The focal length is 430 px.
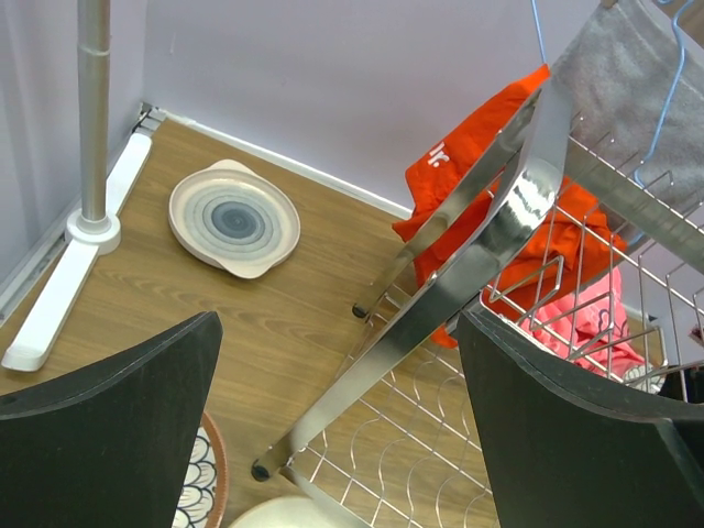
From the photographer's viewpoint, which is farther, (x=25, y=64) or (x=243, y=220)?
(x=243, y=220)

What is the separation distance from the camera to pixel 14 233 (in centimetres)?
47.5

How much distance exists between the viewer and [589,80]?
18.64 inches

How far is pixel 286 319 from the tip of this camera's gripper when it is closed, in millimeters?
445

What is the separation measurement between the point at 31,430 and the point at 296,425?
1.019 ft

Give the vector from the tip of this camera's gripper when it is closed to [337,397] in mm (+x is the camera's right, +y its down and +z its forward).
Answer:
(-6, 72, 155)

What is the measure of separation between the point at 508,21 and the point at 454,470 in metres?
0.607

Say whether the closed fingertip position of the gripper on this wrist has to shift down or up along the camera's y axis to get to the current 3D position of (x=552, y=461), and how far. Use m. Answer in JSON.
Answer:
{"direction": "down", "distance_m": 0.018}

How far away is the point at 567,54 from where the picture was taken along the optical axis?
1.655ft

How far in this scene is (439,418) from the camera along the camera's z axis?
0.594 meters

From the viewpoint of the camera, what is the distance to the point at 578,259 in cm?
42.3

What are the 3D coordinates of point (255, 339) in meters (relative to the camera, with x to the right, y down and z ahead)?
(-0.126, 0.089, 0.547)

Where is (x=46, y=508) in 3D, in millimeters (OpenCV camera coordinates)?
(-50, 39, 70)

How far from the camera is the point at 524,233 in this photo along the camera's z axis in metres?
0.181

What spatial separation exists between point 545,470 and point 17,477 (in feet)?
0.296

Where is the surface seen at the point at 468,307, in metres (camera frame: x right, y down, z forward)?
(0.054, 0.018, 0.206)

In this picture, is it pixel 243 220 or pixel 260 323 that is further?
pixel 243 220

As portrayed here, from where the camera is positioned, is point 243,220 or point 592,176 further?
point 243,220

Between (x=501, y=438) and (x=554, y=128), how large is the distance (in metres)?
0.179

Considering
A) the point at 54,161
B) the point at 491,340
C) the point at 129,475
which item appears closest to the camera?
the point at 129,475

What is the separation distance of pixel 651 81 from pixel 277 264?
1.593 feet

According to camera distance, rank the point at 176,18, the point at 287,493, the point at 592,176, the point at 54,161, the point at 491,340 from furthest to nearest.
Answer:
the point at 176,18 > the point at 54,161 > the point at 287,493 > the point at 592,176 > the point at 491,340

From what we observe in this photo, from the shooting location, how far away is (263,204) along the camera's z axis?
67.1cm

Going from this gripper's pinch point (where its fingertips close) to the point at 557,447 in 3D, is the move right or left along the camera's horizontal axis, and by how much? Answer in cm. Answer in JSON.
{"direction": "right", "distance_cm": 4.4}

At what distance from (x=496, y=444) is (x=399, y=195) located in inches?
29.23

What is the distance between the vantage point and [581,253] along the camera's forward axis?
0.405 metres

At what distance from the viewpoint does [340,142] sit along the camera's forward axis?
755 mm
